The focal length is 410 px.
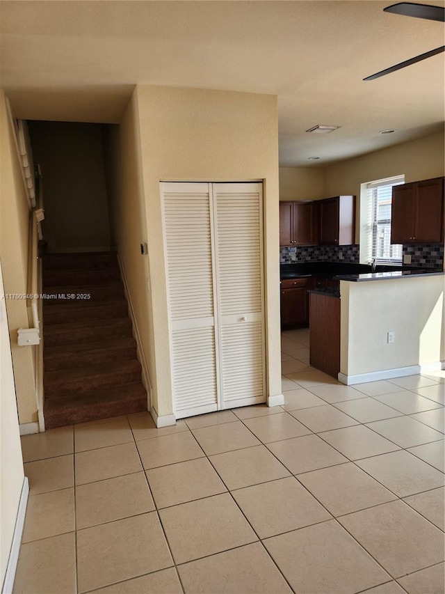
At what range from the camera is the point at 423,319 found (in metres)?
4.38

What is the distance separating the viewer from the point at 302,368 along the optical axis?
4715 millimetres

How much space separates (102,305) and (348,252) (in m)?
3.96

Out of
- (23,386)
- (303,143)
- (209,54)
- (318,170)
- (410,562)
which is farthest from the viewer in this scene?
(318,170)

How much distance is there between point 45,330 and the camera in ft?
13.5

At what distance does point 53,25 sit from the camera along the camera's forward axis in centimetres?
206

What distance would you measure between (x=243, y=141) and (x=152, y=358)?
1928mm

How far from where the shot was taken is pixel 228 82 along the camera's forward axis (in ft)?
9.78

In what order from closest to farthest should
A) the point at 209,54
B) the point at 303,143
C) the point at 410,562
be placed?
the point at 410,562 < the point at 209,54 < the point at 303,143

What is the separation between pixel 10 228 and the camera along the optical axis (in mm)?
3049

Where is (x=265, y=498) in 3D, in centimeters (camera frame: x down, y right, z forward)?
(119, 25, 239)

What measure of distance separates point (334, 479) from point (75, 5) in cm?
294

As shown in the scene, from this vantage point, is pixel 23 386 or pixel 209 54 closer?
pixel 209 54

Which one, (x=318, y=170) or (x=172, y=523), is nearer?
(x=172, y=523)

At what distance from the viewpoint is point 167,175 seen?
123 inches

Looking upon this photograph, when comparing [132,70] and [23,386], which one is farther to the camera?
[23,386]

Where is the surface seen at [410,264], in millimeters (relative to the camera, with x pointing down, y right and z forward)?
(-415, 2438, 5262)

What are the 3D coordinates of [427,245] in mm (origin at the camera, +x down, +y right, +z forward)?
(-626, 2493, 4941)

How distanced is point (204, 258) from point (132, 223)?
88 centimetres

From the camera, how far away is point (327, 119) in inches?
159

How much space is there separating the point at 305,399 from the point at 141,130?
2712 mm

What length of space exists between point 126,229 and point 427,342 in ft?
11.3

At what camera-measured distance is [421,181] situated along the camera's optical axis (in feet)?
15.2
